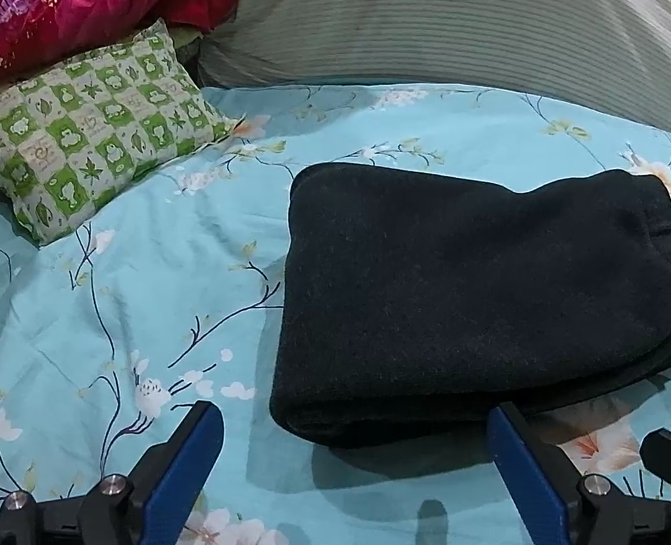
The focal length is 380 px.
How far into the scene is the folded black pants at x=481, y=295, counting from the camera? Seen from the camera, the folded black pants at x=481, y=295 lies at a depth of 15.2 cm.
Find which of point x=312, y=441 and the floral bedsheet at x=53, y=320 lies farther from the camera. Between point x=312, y=441 and the floral bedsheet at x=53, y=320, the greater distance from the camera belongs to the floral bedsheet at x=53, y=320.
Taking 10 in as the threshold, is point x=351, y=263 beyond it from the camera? No.
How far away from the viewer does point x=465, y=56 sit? The camera sees point x=465, y=56 at a depth of 49.4 cm.
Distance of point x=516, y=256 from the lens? The depth of point x=516, y=256 is 16.9 cm.
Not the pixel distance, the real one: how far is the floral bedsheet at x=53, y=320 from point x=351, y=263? The floral bedsheet at x=53, y=320 and point x=351, y=263 are 22.2 cm apart.
